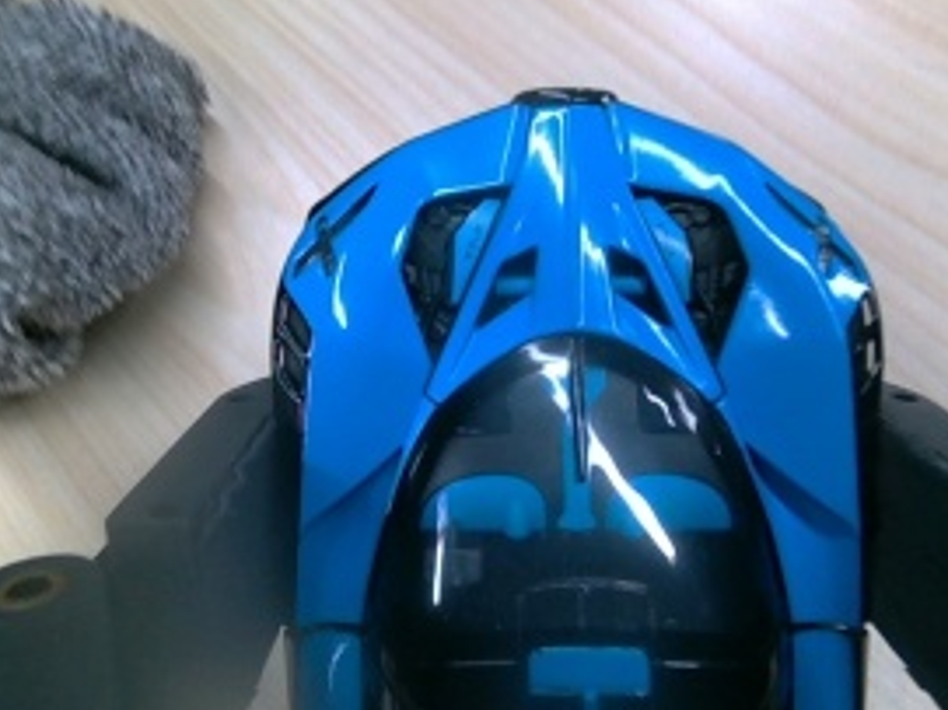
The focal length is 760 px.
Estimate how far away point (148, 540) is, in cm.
6.3
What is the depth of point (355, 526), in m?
0.072
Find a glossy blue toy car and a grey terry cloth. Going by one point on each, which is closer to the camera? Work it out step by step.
Glossy blue toy car: pixel (578, 351), depth ≈ 7.2 cm
Grey terry cloth: pixel (1, 204), depth ≈ 13.0 cm
Comparison: 7.2 < 13.0
Answer: glossy blue toy car
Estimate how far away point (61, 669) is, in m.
0.052
